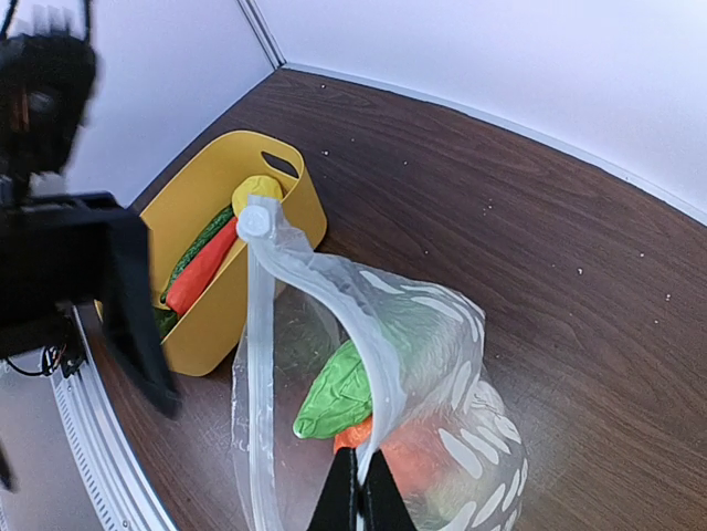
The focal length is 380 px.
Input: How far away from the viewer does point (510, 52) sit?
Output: 41.9 centimetres
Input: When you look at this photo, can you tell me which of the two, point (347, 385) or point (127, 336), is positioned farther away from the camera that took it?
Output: point (347, 385)
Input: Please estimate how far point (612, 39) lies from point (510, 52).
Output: 14.7 centimetres
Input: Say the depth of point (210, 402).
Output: 42.0 centimetres
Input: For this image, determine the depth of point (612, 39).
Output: 30.0 centimetres
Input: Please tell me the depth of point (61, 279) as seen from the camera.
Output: 12.1 centimetres
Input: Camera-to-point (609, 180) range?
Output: 40.9 centimetres
